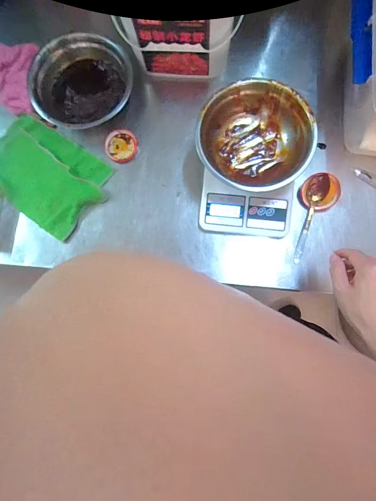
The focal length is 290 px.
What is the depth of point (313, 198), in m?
0.502
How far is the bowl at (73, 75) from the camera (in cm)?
53.3
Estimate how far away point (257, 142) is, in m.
0.459
